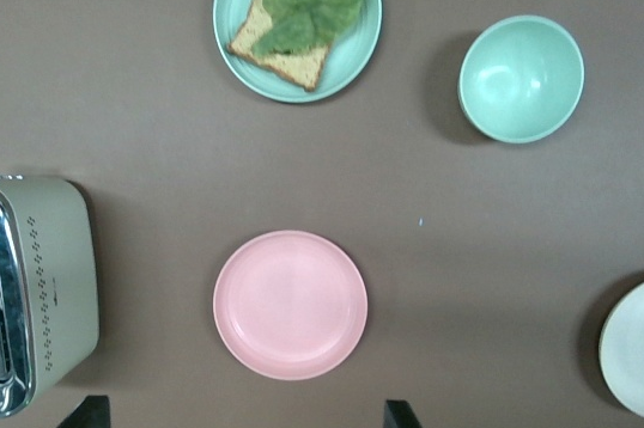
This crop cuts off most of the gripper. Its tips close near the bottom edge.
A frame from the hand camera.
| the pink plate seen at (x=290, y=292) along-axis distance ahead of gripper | 44.3 centimeters |
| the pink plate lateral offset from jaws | right: 2.7 centimeters |
